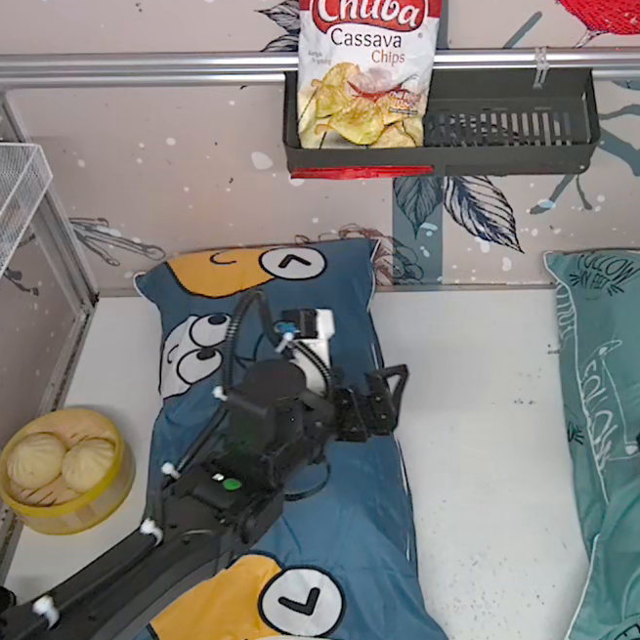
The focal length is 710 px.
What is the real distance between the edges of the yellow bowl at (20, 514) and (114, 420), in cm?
16.8
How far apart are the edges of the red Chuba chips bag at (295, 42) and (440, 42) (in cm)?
17.8
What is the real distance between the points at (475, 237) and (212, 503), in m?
0.753
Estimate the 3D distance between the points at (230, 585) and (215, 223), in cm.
61.2
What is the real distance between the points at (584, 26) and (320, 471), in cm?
68.3
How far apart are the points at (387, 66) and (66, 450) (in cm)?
65.9
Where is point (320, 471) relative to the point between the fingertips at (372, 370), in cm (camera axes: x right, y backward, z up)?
-5.1, 8.9, -10.0
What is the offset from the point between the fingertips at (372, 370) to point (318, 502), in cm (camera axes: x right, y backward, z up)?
-5.4, 8.6, -13.3
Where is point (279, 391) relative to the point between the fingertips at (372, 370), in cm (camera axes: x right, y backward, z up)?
-7.6, 19.7, -1.2
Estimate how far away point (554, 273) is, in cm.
118.6
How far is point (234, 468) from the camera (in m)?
0.647
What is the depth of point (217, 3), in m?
0.914
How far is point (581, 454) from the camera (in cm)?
99.0
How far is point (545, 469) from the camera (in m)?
1.001
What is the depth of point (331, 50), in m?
0.861
